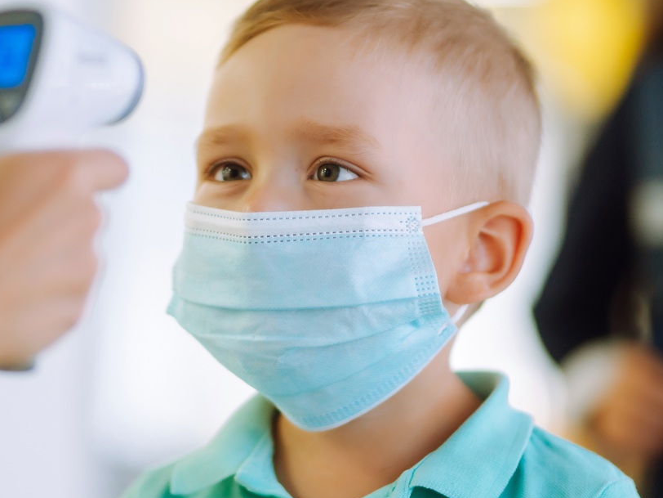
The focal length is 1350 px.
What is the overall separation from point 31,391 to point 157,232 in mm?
566

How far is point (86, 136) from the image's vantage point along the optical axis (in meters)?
1.07

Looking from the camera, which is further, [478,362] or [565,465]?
[478,362]

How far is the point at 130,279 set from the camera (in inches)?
121

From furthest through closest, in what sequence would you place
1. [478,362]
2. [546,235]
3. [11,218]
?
[546,235], [478,362], [11,218]

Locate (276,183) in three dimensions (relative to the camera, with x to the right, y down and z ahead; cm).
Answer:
(-4, -4, 87)

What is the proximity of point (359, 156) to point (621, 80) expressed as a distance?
2.92ft

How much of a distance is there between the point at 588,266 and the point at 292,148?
770 millimetres

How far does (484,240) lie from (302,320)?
138mm

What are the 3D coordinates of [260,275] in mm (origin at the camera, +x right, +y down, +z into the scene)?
(-46, 17, 876)

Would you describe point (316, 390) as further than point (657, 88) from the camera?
No

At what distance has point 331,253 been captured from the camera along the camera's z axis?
87 centimetres

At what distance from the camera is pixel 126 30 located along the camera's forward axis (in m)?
2.97

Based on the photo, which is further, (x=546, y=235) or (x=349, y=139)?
(x=546, y=235)

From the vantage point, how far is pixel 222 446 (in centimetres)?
92

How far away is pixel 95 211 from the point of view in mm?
859

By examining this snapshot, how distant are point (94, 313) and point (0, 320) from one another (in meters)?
2.15

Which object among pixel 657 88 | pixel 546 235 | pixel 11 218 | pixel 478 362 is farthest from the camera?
pixel 546 235

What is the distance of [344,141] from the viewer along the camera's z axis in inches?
33.5

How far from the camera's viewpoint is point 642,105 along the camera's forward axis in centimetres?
141

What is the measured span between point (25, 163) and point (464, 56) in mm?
294

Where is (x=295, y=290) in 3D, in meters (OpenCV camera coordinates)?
(-0.02, 0.03, 0.88)

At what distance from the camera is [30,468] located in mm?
2500
